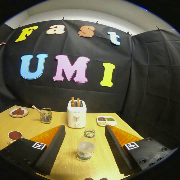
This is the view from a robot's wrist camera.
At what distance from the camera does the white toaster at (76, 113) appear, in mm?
Looks like 454 millimeters.
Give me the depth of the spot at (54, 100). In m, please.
That's 0.754 meters.
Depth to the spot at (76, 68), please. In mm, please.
Maybe 781 millimeters.
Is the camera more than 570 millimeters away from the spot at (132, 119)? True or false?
true
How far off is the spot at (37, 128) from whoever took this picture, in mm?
The camera is 393 millimeters from the spot at (37, 128).
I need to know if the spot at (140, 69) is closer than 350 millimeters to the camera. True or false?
false
